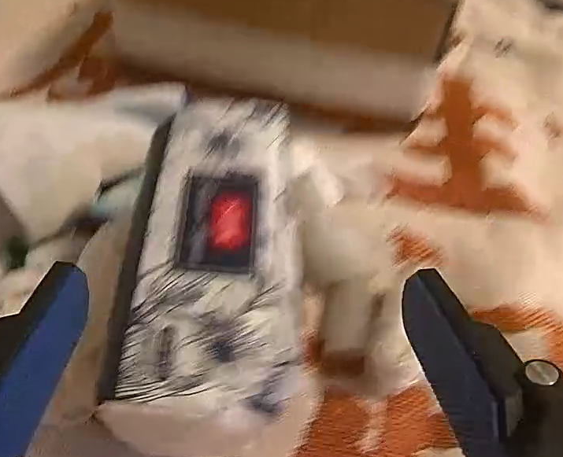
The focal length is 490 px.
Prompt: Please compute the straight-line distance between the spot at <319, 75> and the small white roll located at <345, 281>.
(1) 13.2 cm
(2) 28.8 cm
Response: (1) 13.2 cm

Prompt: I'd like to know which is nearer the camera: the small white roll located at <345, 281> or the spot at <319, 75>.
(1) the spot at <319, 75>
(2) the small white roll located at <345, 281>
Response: (2) the small white roll located at <345, 281>

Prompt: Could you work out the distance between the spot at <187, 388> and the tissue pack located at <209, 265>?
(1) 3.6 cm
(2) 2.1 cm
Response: (1) 3.6 cm

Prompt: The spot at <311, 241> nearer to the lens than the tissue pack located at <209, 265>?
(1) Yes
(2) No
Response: (2) No

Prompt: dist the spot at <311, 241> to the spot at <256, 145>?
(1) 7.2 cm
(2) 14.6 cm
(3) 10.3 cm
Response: (1) 7.2 cm

